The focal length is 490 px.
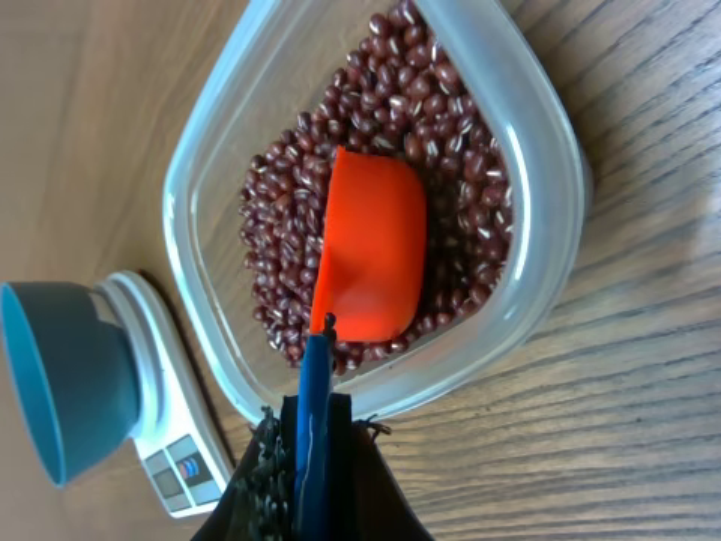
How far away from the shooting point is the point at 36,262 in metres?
0.738

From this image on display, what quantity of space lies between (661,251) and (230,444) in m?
0.318

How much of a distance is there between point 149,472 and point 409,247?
0.429 meters

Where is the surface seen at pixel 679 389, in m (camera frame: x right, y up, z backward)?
(0.095, -0.036, -0.151)

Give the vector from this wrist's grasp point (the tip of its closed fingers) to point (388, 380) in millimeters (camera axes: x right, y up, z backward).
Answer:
(14, 4, -41)

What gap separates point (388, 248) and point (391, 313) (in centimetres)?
1.9

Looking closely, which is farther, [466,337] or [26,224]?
[26,224]

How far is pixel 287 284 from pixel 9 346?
14.82 inches

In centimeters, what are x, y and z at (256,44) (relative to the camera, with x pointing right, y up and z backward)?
(-3.1, 6.8, -14.4)

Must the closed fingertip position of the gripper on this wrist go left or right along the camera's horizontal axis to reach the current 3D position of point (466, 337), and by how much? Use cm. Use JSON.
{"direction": "right", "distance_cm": 3.1}

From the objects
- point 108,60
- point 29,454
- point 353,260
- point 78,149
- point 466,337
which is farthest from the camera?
point 29,454

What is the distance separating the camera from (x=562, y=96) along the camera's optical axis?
6.18 inches

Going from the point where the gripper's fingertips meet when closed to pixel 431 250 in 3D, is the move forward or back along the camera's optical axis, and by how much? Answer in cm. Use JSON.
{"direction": "forward", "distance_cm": 6.3}

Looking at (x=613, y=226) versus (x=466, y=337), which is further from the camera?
(x=613, y=226)

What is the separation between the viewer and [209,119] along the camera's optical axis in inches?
6.60

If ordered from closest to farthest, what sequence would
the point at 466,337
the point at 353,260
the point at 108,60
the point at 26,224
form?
the point at 466,337
the point at 353,260
the point at 108,60
the point at 26,224

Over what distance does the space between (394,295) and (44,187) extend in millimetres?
661

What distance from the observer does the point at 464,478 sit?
214 mm

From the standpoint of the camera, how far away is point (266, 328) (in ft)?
0.674

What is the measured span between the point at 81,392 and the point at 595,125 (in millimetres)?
343

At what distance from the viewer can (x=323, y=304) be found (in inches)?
5.10

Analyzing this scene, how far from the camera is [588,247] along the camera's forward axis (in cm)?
16.1

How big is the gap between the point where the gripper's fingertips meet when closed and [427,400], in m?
0.043

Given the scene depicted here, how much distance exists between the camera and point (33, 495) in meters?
0.957

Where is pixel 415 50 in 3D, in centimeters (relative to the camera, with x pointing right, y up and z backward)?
(1.6, 6.4, -14.3)

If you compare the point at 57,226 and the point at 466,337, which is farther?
the point at 57,226

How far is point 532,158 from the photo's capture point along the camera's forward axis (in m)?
0.092
